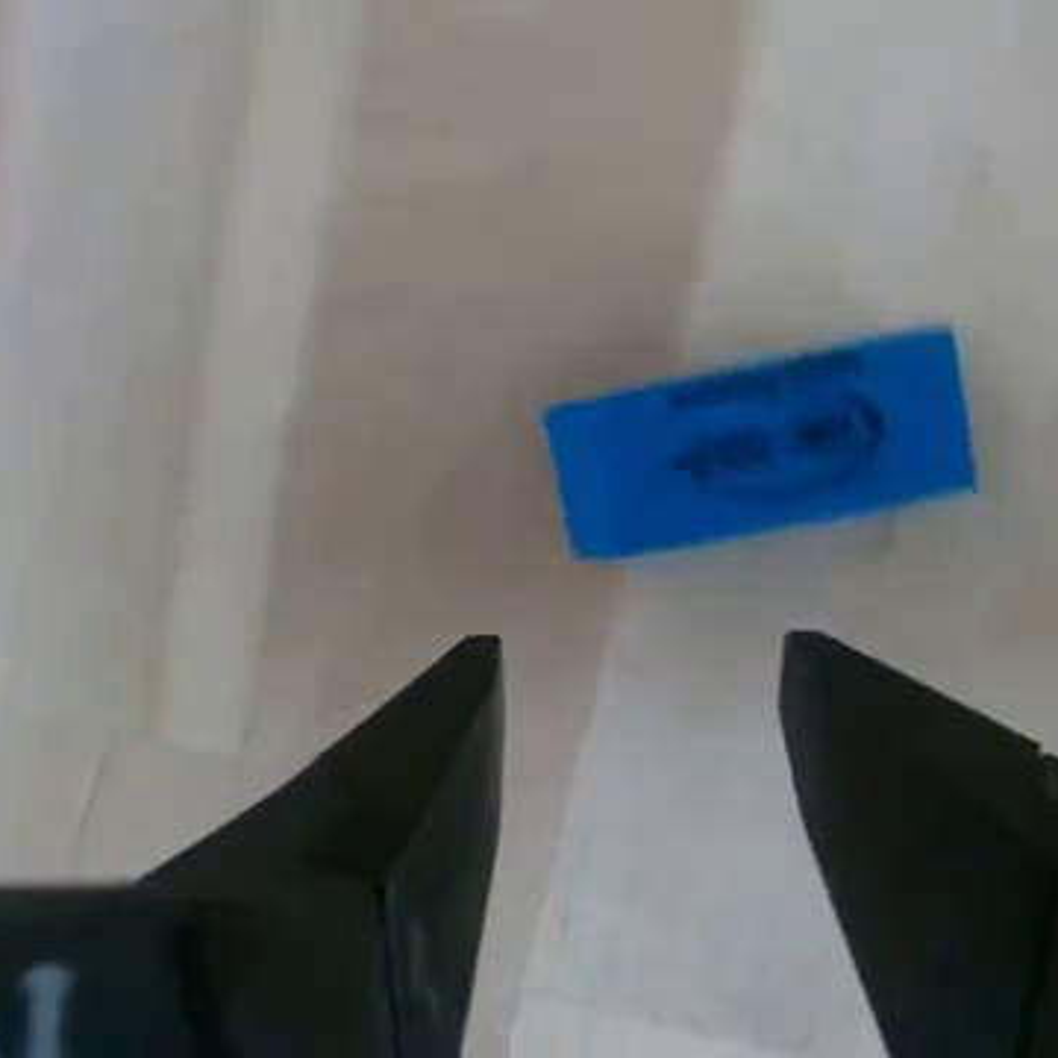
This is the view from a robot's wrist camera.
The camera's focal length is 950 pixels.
length (the small blue eraser located at (800, 439)) (centimeters) = 5
the small blue eraser located at (800, 439) span across (centimeters) = 2
the small blue eraser located at (800, 439) depth value (centimeters) = 11
